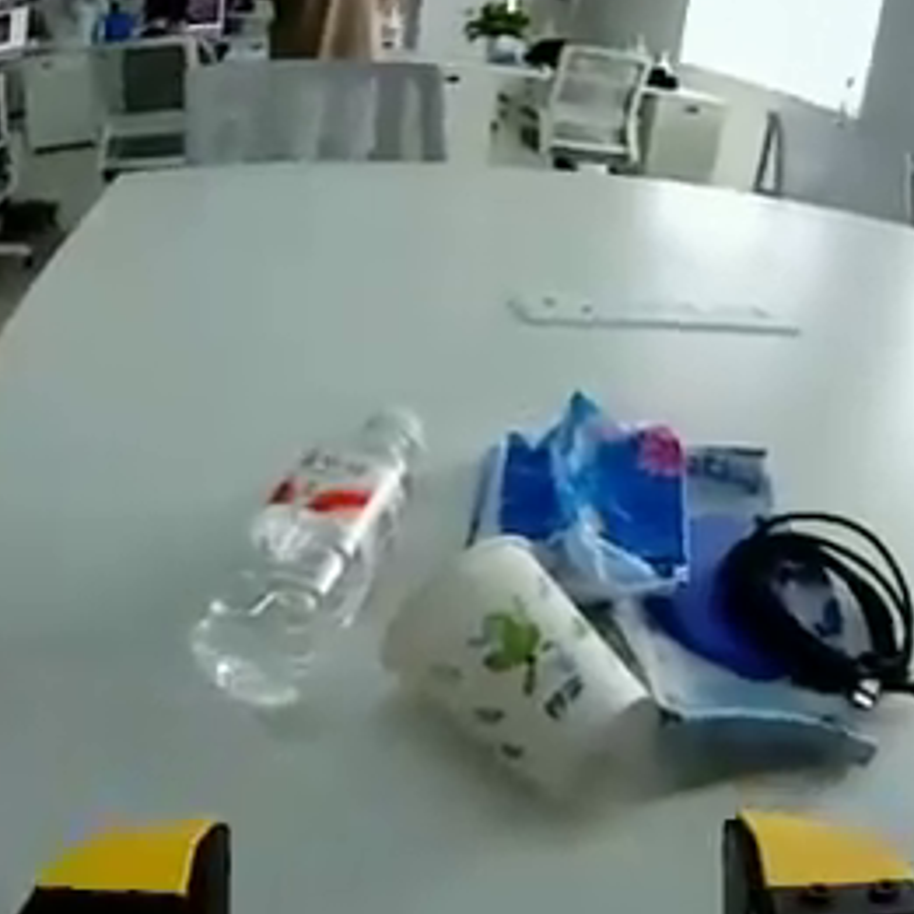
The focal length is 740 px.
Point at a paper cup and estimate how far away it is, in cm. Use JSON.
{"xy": [492, 635], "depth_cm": 25.0}
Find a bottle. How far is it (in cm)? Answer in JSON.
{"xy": [327, 520], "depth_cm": 28.9}
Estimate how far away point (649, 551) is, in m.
0.339
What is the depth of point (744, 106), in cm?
345.1
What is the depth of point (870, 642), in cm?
32.3
